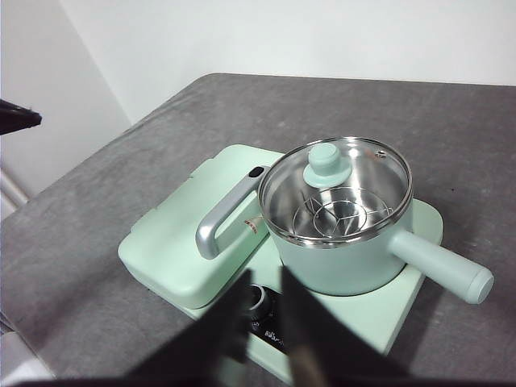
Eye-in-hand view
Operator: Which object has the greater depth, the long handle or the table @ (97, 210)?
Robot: the table
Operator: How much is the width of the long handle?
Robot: 28 mm
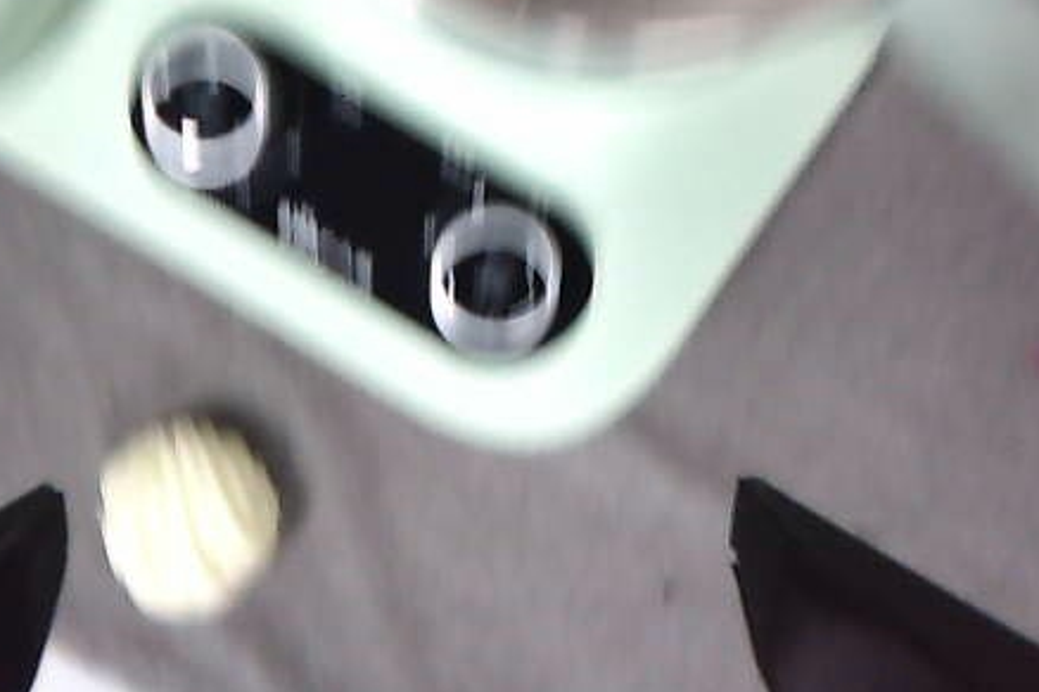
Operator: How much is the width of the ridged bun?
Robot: 57 mm
